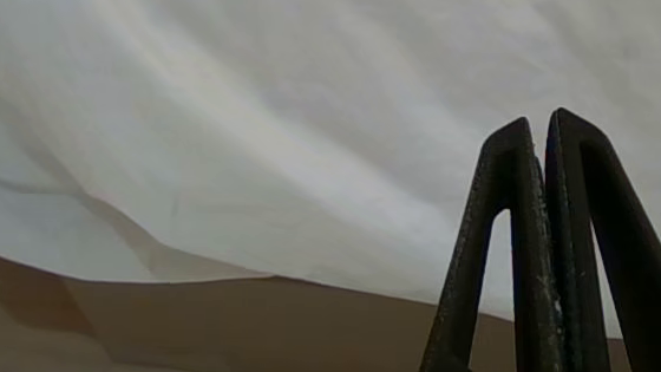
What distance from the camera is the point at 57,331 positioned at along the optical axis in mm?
956

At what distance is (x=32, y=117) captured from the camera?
0.417m

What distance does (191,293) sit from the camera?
2.449 ft

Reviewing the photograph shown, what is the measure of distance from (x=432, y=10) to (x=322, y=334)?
1.398 ft

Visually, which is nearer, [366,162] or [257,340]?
[366,162]

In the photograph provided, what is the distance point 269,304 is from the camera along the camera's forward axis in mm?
704

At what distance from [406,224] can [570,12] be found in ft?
0.439

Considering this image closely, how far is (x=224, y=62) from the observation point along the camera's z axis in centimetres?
39.3

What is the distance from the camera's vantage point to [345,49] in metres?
0.379

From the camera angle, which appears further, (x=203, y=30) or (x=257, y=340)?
(x=257, y=340)

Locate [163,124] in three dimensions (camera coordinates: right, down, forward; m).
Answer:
(-0.077, -0.029, 0.387)

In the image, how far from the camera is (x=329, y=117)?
0.386 m

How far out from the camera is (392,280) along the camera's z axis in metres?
0.396

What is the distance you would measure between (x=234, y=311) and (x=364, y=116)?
1.308 feet

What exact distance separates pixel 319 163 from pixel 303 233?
1.42 inches

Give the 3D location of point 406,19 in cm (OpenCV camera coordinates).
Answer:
(3.9, -8.2, 37.4)

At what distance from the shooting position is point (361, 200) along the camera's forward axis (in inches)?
15.05

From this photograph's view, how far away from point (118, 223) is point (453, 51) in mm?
313

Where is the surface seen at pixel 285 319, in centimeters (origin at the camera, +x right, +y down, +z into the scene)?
(-3.7, 12.2, 72.1)

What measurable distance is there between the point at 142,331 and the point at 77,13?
0.517 metres
